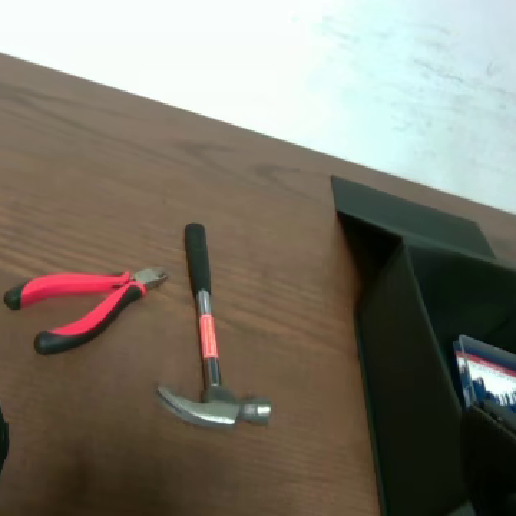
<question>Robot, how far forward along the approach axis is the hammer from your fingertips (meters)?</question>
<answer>0.128 m from the fingertips.</answer>
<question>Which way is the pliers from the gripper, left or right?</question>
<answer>Left, as far as I can tell.</answer>
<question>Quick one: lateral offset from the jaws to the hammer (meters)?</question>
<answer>For the hammer: 0.009 m to the left.</answer>
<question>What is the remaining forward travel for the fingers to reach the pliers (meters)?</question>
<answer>About 0.189 m.</answer>
